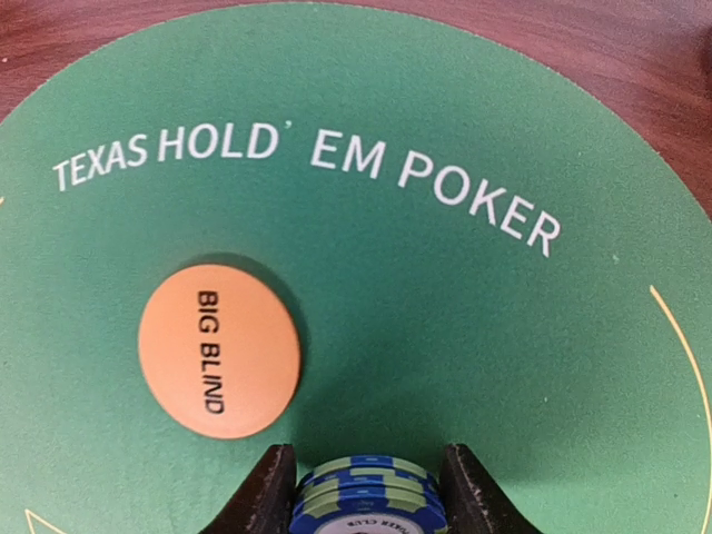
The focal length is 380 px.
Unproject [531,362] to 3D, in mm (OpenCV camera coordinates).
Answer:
(47, 27, 95)

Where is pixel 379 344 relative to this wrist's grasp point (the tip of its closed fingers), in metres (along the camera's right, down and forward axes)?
(0.003, -0.034, 0.005)

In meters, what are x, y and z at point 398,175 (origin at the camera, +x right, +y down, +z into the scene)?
(0.010, -0.023, 0.097)

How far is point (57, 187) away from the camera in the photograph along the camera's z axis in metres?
0.101

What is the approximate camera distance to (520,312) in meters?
0.095

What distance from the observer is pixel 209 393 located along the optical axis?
95mm

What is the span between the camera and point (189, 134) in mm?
99

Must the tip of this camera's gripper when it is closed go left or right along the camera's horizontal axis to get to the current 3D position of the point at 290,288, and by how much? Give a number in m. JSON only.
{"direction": "left", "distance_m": 0.020}

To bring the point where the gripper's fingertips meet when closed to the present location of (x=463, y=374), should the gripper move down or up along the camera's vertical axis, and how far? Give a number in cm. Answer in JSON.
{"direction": "up", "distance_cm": 2.5}

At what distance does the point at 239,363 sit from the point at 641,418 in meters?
0.127

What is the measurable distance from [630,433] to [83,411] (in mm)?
185

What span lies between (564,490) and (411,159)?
0.371ft

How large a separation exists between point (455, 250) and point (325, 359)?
44 millimetres

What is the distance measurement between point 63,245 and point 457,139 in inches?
5.14

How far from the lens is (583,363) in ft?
0.310

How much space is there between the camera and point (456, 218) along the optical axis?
3.79 inches

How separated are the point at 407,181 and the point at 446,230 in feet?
0.054

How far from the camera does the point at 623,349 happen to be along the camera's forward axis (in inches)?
3.70

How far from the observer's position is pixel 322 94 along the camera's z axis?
9.8 centimetres

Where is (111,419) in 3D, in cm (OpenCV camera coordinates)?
(-8.4, 5.2, 10.0)

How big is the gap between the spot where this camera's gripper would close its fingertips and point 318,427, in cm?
1.7

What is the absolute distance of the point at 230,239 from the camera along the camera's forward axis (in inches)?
3.88
